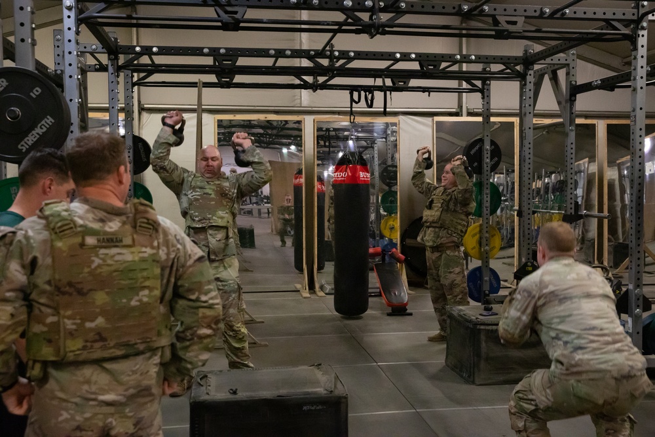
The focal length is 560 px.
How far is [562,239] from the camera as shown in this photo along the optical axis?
2.49m

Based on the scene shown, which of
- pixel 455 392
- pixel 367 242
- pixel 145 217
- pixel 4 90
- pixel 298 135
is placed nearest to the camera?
pixel 145 217

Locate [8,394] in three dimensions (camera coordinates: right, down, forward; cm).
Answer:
(-98, 54, 172)

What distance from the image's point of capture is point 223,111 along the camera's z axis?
825 cm

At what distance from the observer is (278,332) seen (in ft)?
19.5

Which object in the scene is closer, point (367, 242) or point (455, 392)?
point (455, 392)

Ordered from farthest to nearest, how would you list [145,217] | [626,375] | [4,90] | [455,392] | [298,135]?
[298,135] → [455,392] → [4,90] → [626,375] → [145,217]

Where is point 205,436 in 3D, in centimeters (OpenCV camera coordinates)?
(-58, 104, 266)

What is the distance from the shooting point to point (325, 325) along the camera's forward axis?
625cm

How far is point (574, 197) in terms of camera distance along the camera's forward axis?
4.76 metres

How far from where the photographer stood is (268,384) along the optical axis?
9.39 ft

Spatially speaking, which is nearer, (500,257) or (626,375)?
(626,375)

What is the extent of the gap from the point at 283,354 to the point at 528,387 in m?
2.94

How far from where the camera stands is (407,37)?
29.1 feet

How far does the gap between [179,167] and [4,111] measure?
1.64 m

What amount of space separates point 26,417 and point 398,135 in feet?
21.9

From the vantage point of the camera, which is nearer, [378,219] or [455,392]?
[455,392]

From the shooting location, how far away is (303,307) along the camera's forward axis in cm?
723

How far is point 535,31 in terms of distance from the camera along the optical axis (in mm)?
3732

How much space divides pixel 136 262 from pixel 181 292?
0.20m

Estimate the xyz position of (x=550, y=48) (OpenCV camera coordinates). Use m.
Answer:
(1.84, -1.40, 4.60)

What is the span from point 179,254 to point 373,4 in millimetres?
2364

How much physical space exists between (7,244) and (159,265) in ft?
1.42
